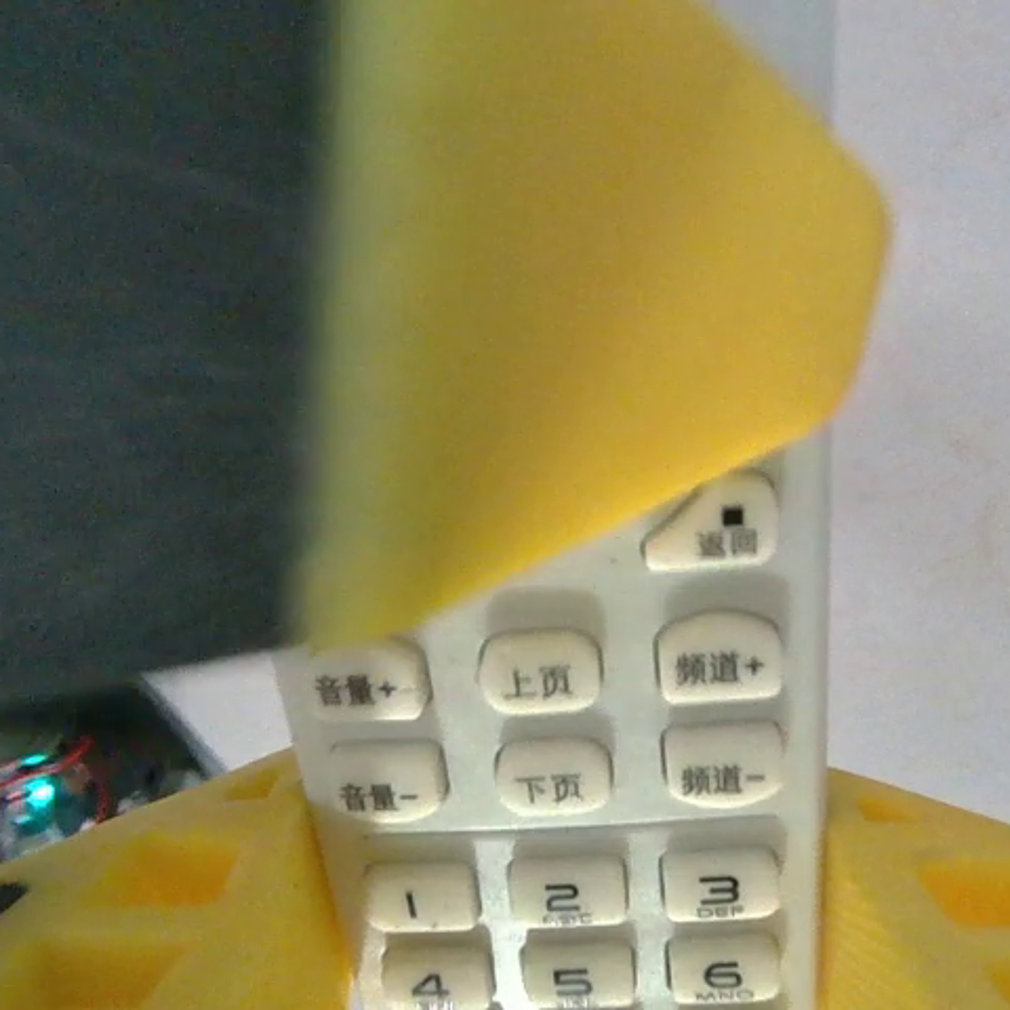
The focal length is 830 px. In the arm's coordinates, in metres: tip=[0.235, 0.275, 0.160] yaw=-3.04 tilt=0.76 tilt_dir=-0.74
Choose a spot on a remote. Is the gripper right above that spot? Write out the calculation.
Remote: at (577, 811)
Spot straight below the gripper: (584, 800)
Gap right in the image: about 0.013 m
Gap up in the image: about 0.007 m
Image right, in the arm's axes = (cos(yaw), sin(yaw)) = (cos(-3.04), sin(-3.04)) = (-0.995, -0.101)
Image up, in the arm's axes = (-sin(yaw), cos(yaw)) = (0.101, -0.995)
Move = gap right * image right + gap up * image up = 0.013 * (-0.995, -0.101) + 0.007 * (0.101, -0.995) = (-0.012, -0.008) m
Goal = tip + move = (0.235, 0.275) + (-0.012, -0.008) = (0.223, 0.267) m
Distance to move = sqrt((-0.012)^2 + (-0.008)^2) = 0.014 m
Lined up (within 0.02 m)? 0.014 < 0.02, so yes
